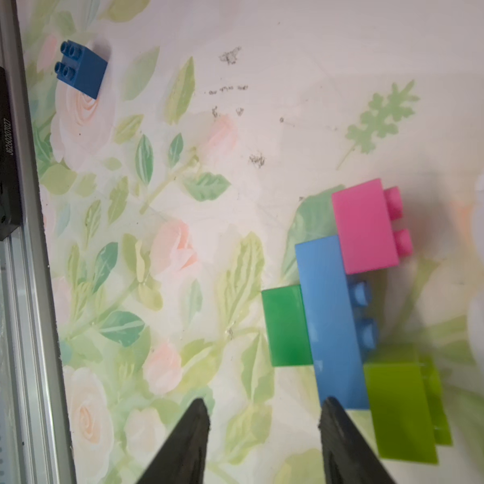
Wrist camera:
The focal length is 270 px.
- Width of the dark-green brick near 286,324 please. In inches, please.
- 0.8 inches
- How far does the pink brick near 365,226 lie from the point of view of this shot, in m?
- 0.112 metres
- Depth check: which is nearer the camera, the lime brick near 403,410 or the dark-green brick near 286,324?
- the lime brick
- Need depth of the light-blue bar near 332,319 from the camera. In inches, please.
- 4.7 inches
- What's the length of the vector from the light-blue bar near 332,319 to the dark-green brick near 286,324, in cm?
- 2.3 centimetres
